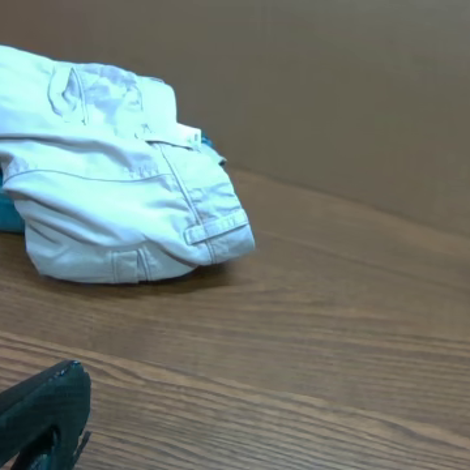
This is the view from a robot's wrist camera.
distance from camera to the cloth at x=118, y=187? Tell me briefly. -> I'd estimate 31.7 centimeters.
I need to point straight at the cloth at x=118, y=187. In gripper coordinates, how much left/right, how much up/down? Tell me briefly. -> You'd move 13.1 centimeters left and 3.4 centimeters down.
